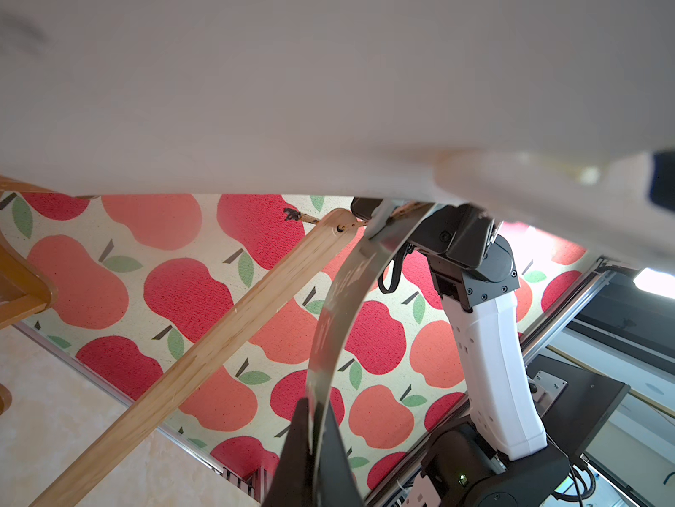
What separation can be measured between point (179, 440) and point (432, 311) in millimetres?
590

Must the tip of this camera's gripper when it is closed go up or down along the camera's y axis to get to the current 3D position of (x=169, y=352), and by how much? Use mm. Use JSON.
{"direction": "down", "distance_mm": 139}

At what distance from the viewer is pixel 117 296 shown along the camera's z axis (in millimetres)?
498

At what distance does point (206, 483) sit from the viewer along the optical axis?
19.54 inches

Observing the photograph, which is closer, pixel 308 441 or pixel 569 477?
pixel 308 441

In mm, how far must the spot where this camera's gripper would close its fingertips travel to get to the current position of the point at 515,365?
277

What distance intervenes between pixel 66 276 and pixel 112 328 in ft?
0.390

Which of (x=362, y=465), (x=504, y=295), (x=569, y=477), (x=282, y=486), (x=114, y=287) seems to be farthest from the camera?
(x=362, y=465)

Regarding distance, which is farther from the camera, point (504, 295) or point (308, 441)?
point (504, 295)

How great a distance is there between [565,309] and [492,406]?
613 millimetres

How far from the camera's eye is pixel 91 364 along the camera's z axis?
506 millimetres

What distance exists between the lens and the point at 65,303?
477mm

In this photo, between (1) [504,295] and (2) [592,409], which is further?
(2) [592,409]

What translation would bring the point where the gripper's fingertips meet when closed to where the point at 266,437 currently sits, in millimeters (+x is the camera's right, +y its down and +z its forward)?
(-154, 341, 538)

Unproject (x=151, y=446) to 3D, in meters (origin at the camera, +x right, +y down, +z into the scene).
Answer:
(-0.319, 0.308, 0.456)

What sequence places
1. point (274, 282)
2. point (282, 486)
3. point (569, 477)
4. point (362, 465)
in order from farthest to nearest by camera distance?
point (362, 465)
point (569, 477)
point (274, 282)
point (282, 486)

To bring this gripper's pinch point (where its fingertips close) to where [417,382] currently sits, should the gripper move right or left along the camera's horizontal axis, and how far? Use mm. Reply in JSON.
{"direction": "right", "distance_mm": 196}

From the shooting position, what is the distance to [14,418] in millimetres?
324

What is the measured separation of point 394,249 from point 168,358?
63.3 cm

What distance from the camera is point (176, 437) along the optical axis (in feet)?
1.754

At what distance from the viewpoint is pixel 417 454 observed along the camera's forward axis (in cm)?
73.9

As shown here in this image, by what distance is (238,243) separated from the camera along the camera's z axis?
0.540 metres

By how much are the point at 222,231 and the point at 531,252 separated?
712mm

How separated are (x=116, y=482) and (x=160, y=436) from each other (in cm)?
10.7

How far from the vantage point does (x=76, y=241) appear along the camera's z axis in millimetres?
463

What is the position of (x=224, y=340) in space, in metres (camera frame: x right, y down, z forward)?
(-0.100, 0.070, 0.238)

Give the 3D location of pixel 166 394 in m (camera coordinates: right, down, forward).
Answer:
(-0.152, 0.116, 0.237)
